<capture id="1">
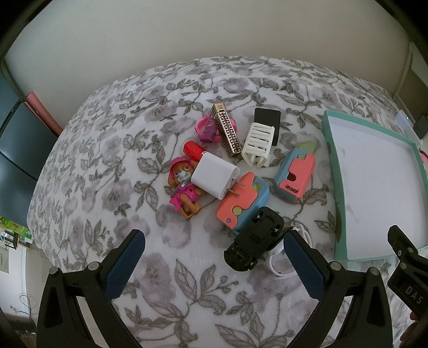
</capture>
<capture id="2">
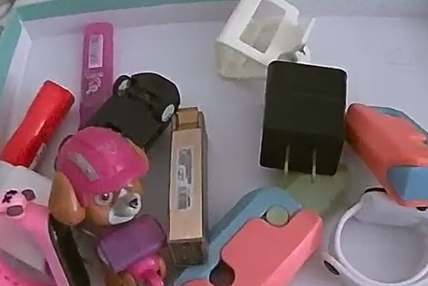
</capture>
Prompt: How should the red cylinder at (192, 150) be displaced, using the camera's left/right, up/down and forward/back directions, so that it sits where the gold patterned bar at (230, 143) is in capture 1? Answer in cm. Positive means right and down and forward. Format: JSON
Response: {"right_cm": 5.2, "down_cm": -0.8, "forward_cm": -0.9}

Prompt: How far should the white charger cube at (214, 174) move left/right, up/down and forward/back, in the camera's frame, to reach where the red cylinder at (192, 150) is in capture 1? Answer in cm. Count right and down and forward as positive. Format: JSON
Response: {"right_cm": -3.0, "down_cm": -3.6, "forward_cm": 4.3}

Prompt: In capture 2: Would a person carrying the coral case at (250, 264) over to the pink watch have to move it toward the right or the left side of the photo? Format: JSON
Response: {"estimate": "left"}

